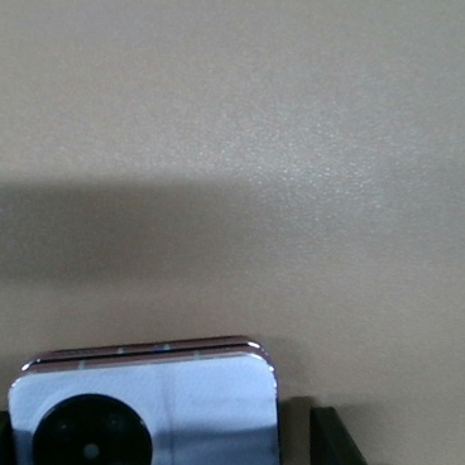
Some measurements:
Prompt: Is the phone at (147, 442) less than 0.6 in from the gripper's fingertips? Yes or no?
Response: No.

